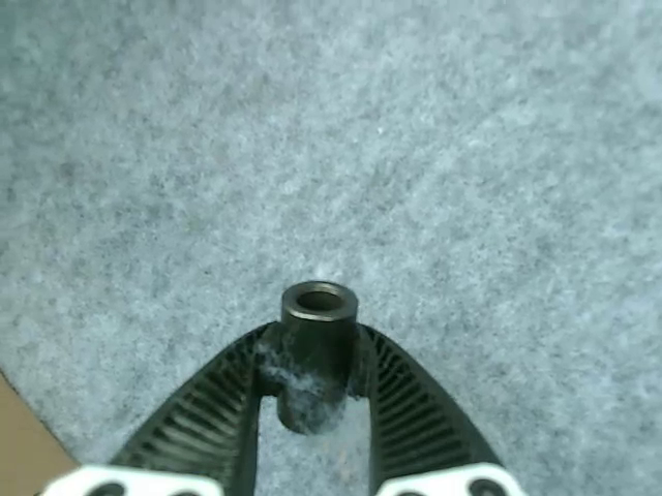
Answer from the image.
Can you tell how far point (x=478, y=359) is from the camera?
1. 0.290 m 2. 0.139 m 3. 0.067 m
=> 2.
What distance separates point (x=478, y=359) from point (x=132, y=351)?
1. 0.122 m 2. 0.349 m 3. 0.207 m
=> 1.
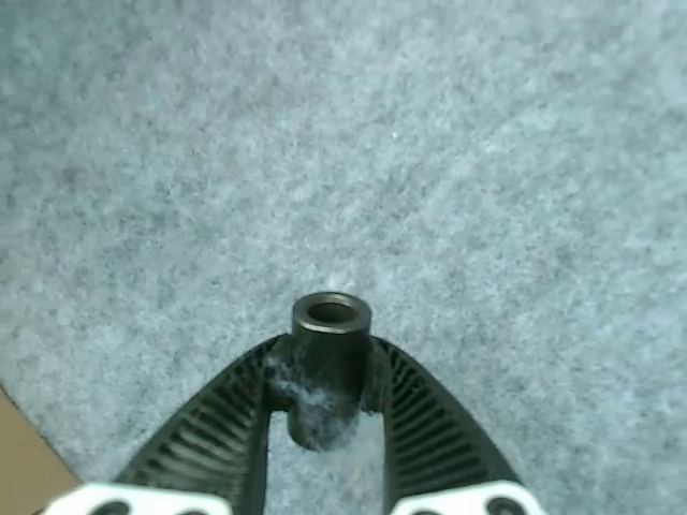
Can you tell how far the dark sleeve at (x=325, y=359) is from the camera?
1. 0.105 m 2. 0.052 m 3. 0.026 m
=> 1.
What distance separates point (x=336, y=278) from the dark sleeve at (x=325, y=359)?
1. 0.032 m 2. 0.048 m
=> 2.
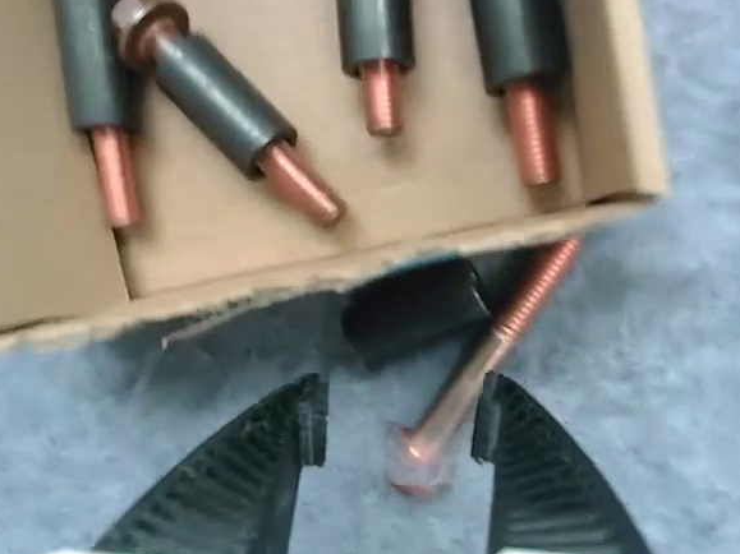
Can you tell how far the loose black sleeve at (x=412, y=309) is from the camera?
1. 0.137 m 2. 0.278 m
=> 1.
What distance separates point (x=520, y=462) from the loose black sleeve at (x=412, y=309)?
1. 0.088 m 2. 0.048 m
=> 2.
